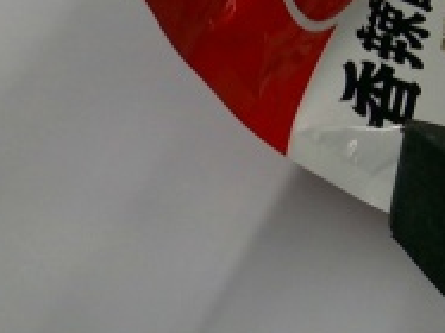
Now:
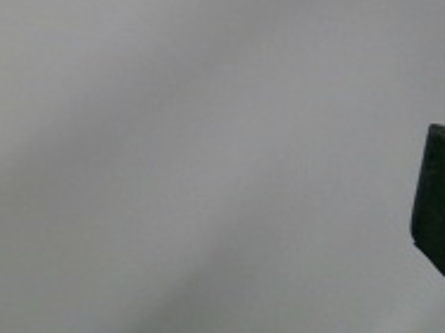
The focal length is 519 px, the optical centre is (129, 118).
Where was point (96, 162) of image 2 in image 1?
out of view
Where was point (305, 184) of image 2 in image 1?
out of view
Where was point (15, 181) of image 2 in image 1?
out of view
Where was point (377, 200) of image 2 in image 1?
out of view
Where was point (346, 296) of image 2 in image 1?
out of view
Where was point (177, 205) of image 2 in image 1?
out of view
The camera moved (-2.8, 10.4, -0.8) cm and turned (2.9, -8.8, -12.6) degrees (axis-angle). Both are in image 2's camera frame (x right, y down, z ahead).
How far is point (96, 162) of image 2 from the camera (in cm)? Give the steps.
In image 1: out of view, so can't triangulate
Estimated depth ≈ 19.2 cm
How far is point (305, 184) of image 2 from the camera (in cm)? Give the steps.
In image 1: out of view, so can't triangulate
Estimated depth ≈ 17.1 cm
